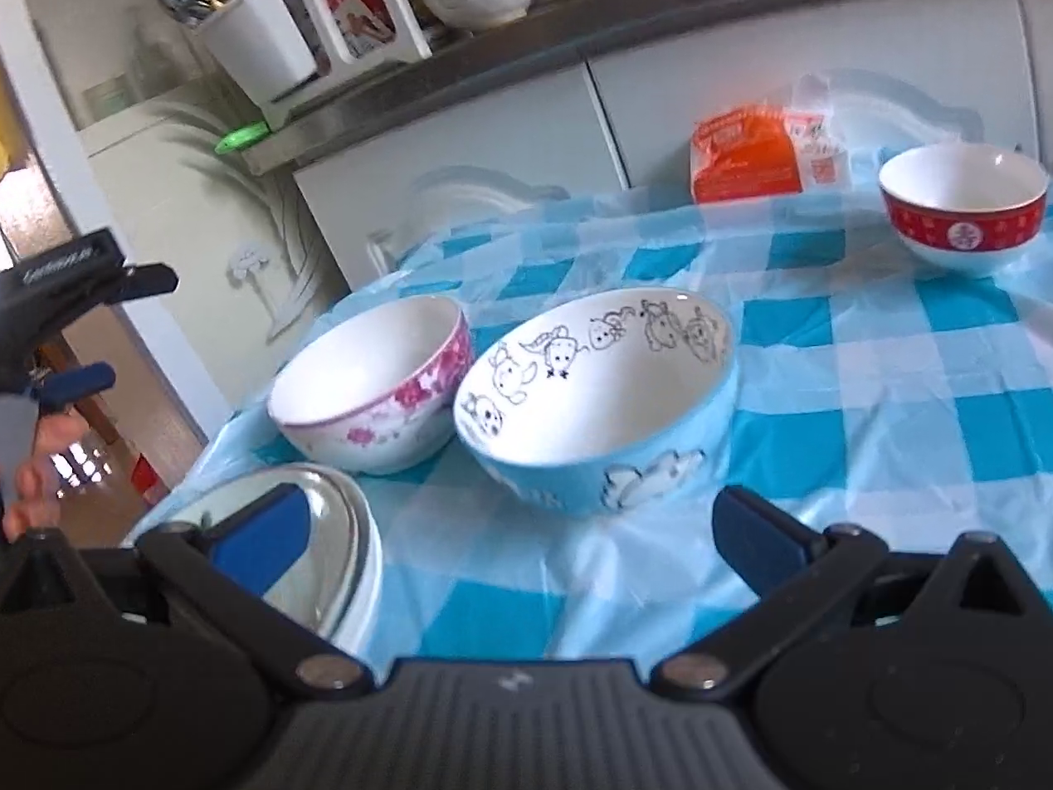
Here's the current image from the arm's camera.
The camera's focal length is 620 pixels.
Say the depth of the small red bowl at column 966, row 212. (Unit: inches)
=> roughly 9.8 in
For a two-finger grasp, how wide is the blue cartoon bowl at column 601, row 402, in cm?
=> roughly 11.2 cm
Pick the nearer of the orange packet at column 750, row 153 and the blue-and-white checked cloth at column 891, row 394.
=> the blue-and-white checked cloth
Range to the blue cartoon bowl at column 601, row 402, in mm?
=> roughly 299 mm
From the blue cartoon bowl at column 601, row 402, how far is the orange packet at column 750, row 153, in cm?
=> roughly 24.4 cm
